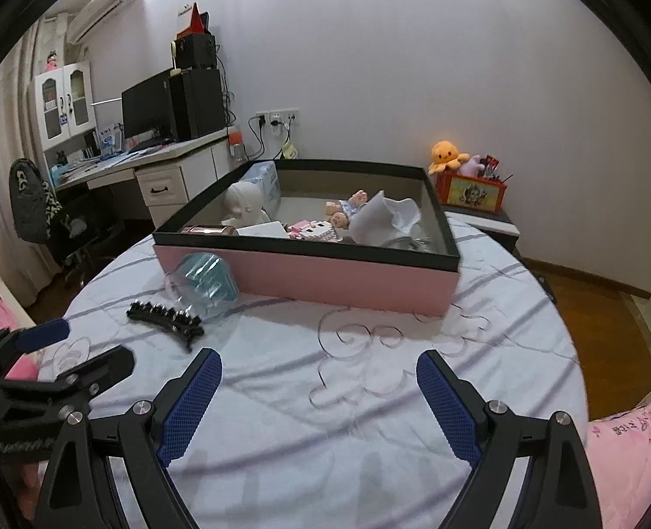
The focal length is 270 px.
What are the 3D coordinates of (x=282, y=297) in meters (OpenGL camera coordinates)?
(-0.036, -0.027, -0.222)

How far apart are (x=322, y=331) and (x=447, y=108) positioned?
1.29 meters

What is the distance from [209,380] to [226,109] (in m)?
1.51

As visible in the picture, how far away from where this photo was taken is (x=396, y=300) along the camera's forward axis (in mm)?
199

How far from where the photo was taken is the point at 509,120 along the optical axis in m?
0.94

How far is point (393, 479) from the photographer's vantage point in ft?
0.34

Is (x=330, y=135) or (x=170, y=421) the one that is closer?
(x=170, y=421)

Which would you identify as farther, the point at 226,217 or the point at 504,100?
the point at 504,100

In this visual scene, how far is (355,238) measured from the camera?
0.23 m

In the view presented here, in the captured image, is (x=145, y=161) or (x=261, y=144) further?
(x=261, y=144)

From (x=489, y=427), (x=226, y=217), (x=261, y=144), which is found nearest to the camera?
(x=489, y=427)

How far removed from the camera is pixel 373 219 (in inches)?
8.39

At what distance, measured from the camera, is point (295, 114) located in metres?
1.20

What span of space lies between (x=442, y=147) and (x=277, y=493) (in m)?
1.25

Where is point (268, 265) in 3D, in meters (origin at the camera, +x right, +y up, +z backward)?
(-0.044, 0.000, -0.204)

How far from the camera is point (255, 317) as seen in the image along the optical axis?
0.20 m

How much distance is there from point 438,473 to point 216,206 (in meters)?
0.35

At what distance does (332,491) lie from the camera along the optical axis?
0.326 ft

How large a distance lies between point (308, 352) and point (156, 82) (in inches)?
65.80

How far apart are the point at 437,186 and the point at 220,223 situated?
110.8 cm

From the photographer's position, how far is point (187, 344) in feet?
0.57

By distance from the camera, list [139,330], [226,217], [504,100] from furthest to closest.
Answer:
1. [504,100]
2. [226,217]
3. [139,330]

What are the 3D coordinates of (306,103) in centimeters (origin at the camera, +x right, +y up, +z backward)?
(-8.6, 80.3, -115.6)
